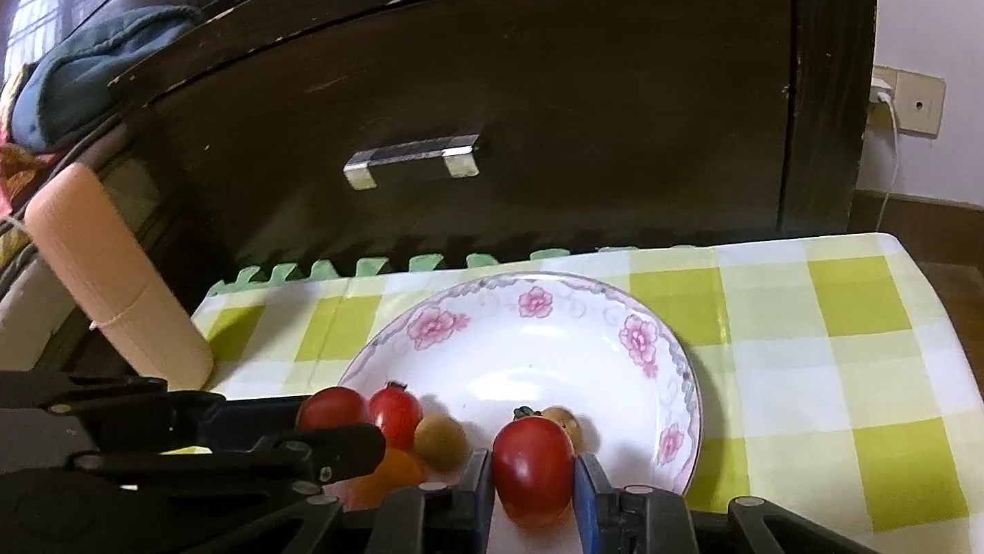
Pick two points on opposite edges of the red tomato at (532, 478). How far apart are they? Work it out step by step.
Real size ~ 3.2 cm
Opposite edges: (532, 416), (532, 527)
Size in pixels = 527 - 416 = 111 px
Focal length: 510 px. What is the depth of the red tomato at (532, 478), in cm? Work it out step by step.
Depth = focal length * real size / size in pixels = 510 * 3.2 / 111 = 14.7 cm
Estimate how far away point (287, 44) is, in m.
0.257
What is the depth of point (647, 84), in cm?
24.8
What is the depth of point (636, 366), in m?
0.251
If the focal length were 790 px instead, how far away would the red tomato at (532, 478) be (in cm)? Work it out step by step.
Depth = focal length * real size / size in pixels = 790 * 3.2 / 111 = 22.8 cm
